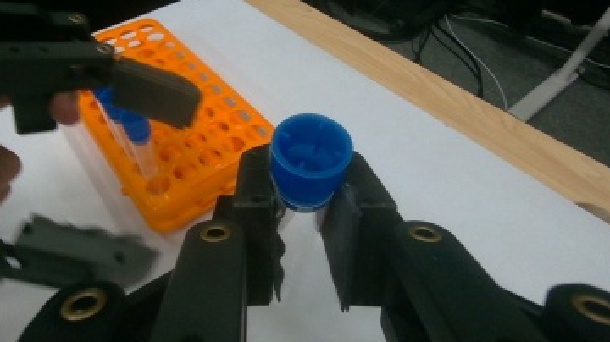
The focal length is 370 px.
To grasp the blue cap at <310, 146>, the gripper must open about 17 millimeters.
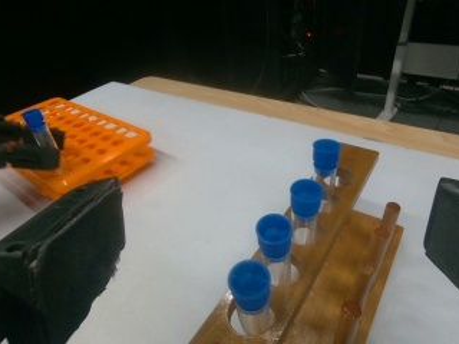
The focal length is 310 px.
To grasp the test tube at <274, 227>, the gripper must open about 13 millimeters.
